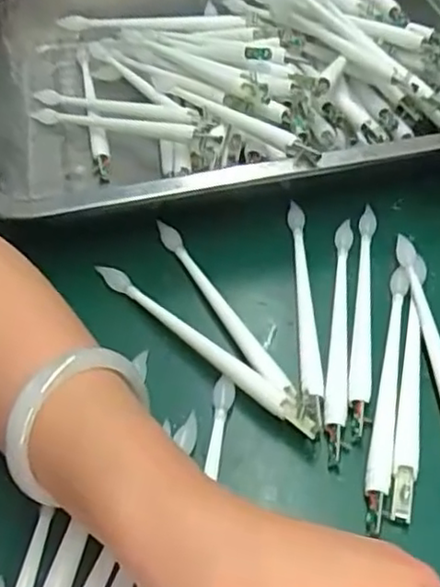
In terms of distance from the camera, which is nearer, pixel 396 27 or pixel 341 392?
pixel 341 392

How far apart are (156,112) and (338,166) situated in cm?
12.8

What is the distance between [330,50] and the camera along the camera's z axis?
0.460 metres

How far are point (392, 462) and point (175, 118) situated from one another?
244 mm

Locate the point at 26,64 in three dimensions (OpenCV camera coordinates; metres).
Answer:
(-0.141, -0.167, 0.499)

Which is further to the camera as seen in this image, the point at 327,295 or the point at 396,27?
the point at 396,27

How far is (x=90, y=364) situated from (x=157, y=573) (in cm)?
8.9

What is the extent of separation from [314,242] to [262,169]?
57mm

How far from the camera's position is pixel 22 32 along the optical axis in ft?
1.657

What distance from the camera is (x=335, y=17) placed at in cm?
45.6

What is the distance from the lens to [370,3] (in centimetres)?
46.0

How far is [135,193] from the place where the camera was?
14.56 inches

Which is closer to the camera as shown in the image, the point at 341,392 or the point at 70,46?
the point at 341,392

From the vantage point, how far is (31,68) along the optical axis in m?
0.498

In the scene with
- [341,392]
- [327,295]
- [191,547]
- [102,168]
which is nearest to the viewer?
[191,547]

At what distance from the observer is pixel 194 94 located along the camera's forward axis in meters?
0.440

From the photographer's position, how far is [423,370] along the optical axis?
1.150 ft

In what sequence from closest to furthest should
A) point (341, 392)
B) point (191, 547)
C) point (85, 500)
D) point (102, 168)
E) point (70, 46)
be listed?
point (191, 547), point (85, 500), point (341, 392), point (102, 168), point (70, 46)

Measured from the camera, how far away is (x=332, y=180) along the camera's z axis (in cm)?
41.7

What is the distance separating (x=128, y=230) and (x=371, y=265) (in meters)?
0.146

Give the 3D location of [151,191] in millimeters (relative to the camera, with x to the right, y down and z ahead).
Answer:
(-37, -56, 370)

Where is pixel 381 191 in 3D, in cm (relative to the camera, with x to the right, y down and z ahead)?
(10.3, -6.5, 42.6)

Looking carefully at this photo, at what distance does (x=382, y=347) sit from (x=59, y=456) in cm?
19.0
